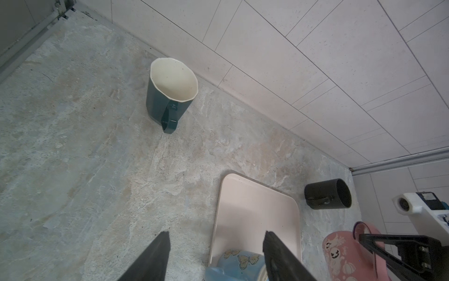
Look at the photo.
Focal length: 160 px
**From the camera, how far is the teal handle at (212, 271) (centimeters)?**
25.7 centimeters

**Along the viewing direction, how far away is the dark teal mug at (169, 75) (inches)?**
12.0 inches

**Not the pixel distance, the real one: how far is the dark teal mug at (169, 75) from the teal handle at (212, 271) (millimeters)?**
336 millimeters

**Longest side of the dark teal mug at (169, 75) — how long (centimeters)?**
11.6 centimeters

